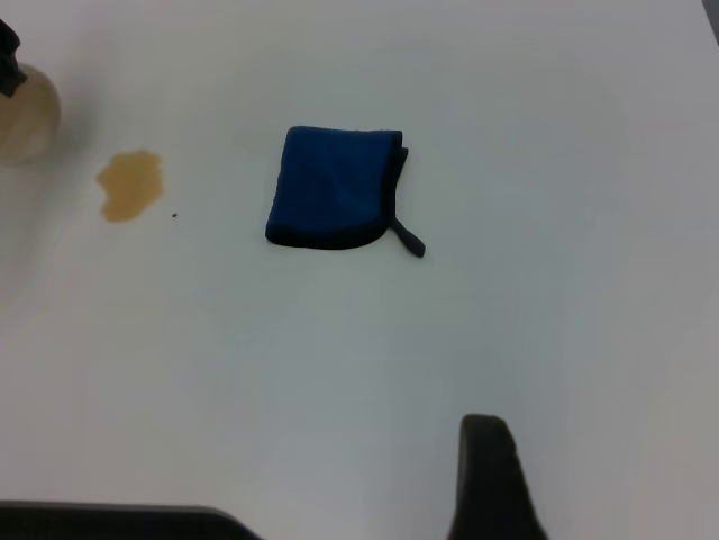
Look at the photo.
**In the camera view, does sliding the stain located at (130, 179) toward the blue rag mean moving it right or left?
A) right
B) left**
A) right

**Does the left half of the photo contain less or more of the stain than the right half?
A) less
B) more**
B) more

